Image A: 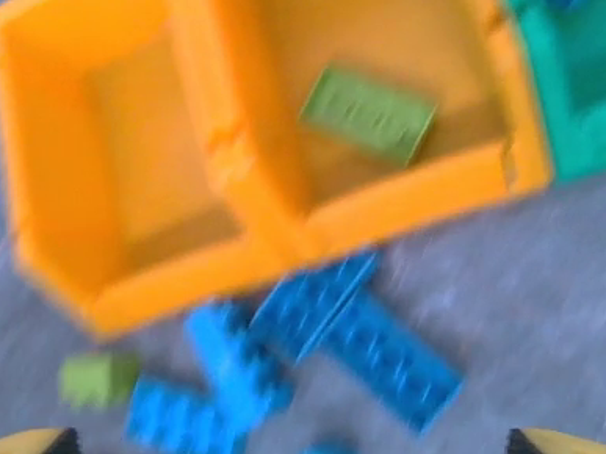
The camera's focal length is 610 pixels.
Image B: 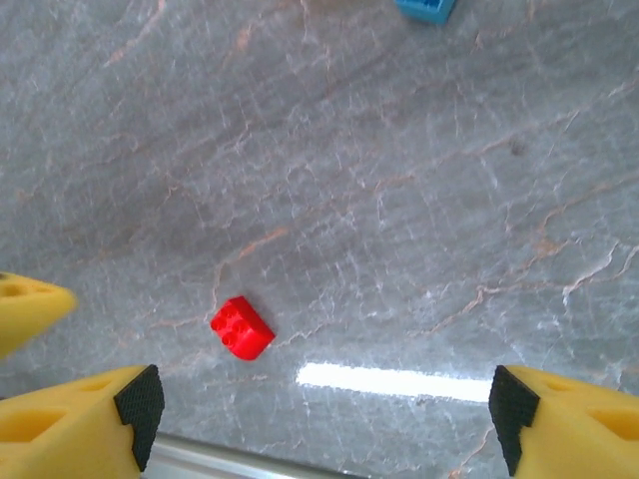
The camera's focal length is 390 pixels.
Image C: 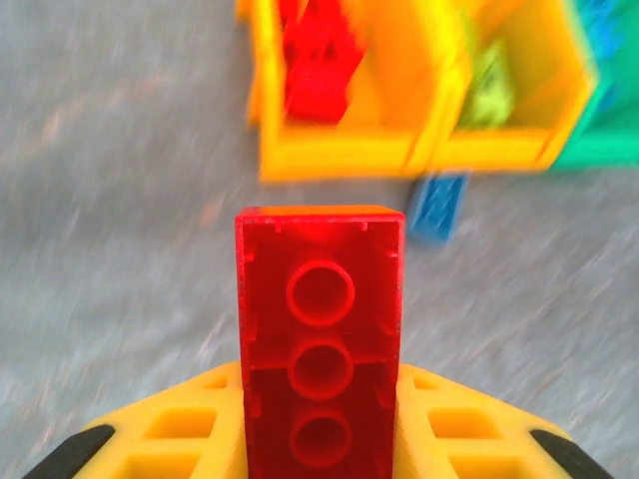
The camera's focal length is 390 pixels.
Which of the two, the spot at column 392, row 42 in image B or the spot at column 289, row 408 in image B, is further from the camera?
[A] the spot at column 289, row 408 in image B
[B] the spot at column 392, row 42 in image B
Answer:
[A] the spot at column 289, row 408 in image B
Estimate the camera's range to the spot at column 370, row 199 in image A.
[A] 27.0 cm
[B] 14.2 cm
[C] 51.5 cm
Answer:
[A] 27.0 cm
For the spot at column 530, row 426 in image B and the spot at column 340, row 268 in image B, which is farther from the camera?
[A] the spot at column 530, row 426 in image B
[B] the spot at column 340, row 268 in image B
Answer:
[B] the spot at column 340, row 268 in image B
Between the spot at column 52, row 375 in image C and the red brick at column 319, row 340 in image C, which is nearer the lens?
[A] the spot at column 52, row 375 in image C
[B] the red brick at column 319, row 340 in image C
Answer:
[B] the red brick at column 319, row 340 in image C
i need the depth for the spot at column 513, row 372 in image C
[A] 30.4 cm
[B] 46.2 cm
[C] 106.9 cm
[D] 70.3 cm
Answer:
[A] 30.4 cm
